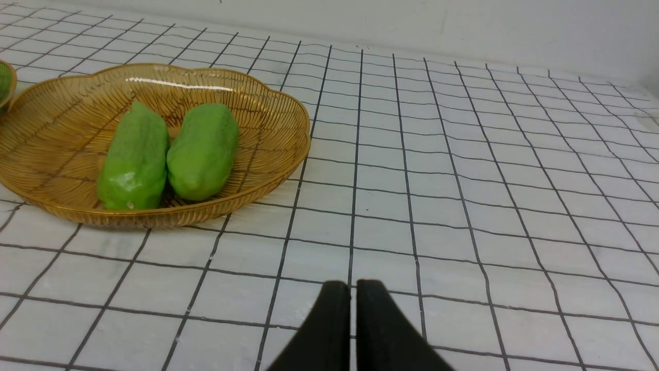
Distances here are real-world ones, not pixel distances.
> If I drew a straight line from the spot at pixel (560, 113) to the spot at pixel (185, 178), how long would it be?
About 500 mm apart.
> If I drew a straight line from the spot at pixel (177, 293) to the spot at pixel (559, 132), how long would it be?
About 476 mm apart.
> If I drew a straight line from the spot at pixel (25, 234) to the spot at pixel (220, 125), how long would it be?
About 158 mm apart.
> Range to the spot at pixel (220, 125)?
Approximately 385 mm.
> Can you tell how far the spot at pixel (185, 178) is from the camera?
The camera is 333 mm from the spot at pixel (185, 178).
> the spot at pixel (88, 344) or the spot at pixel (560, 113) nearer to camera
The spot at pixel (88, 344) is closest.
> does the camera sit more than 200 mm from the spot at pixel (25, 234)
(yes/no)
yes
